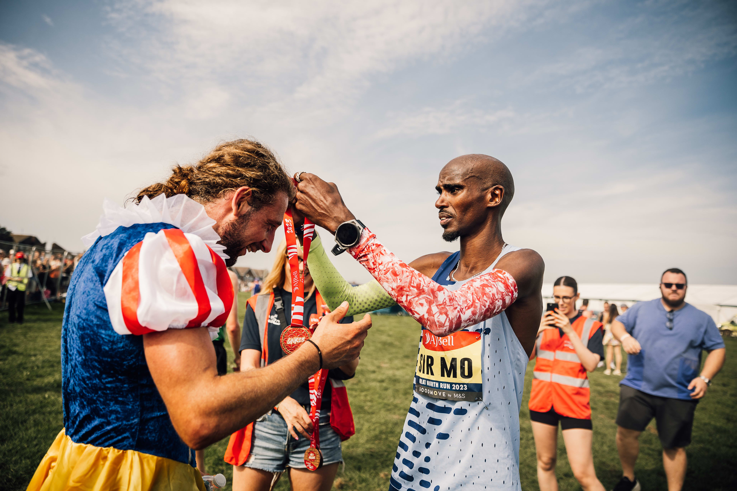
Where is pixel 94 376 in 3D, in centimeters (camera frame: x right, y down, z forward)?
(-98, 47, 136)

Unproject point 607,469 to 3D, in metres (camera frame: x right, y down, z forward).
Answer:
(3.63, 3.41, 5.74)

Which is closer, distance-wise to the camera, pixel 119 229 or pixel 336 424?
pixel 119 229

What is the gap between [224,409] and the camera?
1.18m

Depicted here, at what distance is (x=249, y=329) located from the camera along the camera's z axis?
344 cm

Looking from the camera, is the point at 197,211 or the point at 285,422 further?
the point at 285,422

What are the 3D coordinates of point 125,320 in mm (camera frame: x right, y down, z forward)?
(-787, 244, 1222)

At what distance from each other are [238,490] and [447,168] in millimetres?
2789

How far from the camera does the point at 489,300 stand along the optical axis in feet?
5.54

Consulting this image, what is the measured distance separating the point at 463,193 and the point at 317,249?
0.97m

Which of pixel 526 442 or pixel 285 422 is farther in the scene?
pixel 526 442

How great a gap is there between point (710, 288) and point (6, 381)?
47862mm

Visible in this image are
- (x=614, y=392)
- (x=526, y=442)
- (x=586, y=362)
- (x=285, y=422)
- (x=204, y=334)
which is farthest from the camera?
(x=614, y=392)

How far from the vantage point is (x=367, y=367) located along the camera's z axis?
452 inches

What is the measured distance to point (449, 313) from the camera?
161 centimetres

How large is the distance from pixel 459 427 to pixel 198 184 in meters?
1.74

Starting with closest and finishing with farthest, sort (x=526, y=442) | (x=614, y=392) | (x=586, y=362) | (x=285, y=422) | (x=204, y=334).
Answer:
(x=204, y=334)
(x=285, y=422)
(x=586, y=362)
(x=526, y=442)
(x=614, y=392)

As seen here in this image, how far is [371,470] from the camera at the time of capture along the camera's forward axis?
513 cm

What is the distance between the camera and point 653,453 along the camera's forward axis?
6.54 metres

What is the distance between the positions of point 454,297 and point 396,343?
15.9 metres

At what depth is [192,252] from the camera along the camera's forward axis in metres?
1.32

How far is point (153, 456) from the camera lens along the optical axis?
4.61 feet

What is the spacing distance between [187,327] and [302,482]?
2157 mm
